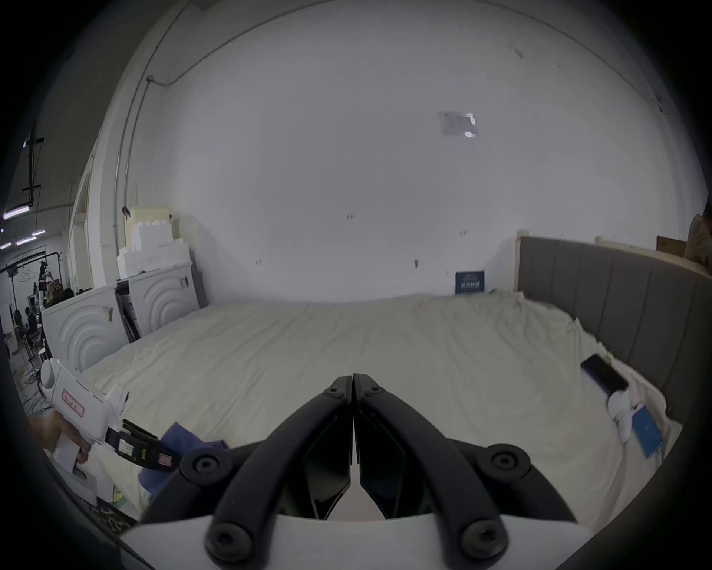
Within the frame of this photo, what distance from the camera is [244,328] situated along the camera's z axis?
86.1 cm

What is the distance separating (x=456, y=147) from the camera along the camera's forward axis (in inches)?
36.08

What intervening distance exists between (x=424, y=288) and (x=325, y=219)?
2.240 ft

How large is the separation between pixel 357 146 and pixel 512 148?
36.61 inches

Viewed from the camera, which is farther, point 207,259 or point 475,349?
point 207,259

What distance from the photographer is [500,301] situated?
2.744 ft

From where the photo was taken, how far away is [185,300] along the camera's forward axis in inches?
47.29

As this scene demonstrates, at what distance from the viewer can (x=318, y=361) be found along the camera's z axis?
0.587 meters

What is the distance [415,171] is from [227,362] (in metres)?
1.214

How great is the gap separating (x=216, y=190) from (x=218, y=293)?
784mm

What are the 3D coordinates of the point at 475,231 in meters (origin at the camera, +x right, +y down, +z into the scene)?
(0.654, -0.298, 1.015)

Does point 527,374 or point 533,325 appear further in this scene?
point 533,325

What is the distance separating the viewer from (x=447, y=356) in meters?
0.537

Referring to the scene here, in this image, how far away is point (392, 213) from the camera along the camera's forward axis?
1.078 meters

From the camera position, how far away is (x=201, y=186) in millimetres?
1235

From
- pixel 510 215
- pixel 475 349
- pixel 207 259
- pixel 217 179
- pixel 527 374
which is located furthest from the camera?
pixel 207 259

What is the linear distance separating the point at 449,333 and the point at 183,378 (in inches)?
35.05

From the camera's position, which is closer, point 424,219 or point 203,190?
point 424,219

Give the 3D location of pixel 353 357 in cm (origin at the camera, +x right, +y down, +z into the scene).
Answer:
(-0.7, 21.1, 59.5)

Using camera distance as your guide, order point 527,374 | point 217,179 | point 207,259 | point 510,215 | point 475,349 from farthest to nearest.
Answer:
point 207,259
point 217,179
point 510,215
point 475,349
point 527,374

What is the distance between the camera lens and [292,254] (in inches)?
48.50

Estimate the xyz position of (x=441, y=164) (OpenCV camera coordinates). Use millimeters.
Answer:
(461, -653, 962)

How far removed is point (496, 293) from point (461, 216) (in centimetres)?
45.5
